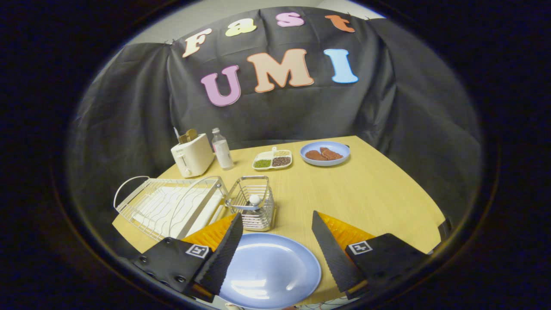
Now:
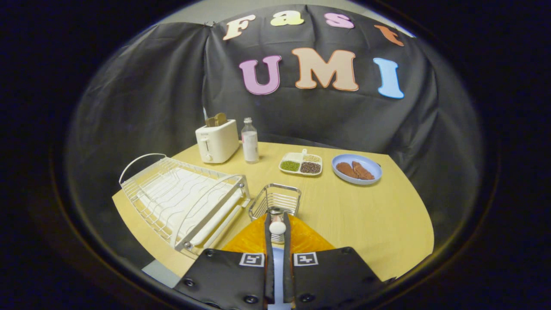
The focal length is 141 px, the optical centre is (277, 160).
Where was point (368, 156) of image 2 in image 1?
[335, 140]
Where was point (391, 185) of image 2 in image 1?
[362, 160]
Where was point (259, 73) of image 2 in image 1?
[221, 85]
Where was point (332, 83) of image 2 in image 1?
[288, 82]
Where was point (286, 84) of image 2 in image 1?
[246, 91]
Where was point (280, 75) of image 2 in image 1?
[239, 84]
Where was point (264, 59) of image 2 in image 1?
[223, 71]
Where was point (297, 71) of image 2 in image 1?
[255, 77]
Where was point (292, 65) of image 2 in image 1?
[249, 72]
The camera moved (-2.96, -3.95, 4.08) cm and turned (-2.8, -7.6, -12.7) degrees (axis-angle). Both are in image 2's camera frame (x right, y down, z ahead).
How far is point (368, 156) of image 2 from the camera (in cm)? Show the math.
In image 1: (335, 140)
Lens distortion: too large to triangulate
Depth by eye: about 54.5 cm
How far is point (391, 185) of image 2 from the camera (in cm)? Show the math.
In image 1: (362, 160)
Lens distortion: too large to triangulate
Depth by eye: about 35.5 cm
